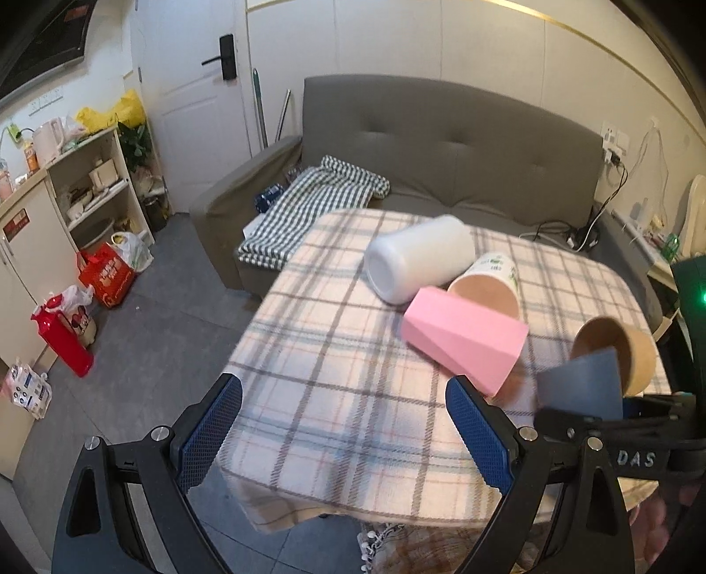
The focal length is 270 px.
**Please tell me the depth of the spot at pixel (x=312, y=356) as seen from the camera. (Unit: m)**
0.236 metres.

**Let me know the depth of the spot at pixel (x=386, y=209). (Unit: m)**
0.838 metres.

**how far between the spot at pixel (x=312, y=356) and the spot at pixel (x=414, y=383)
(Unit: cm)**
9.2 centimetres.

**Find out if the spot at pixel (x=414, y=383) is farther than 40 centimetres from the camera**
No.

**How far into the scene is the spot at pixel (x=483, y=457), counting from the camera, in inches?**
2.8 inches.

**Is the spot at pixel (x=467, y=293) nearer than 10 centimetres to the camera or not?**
No.

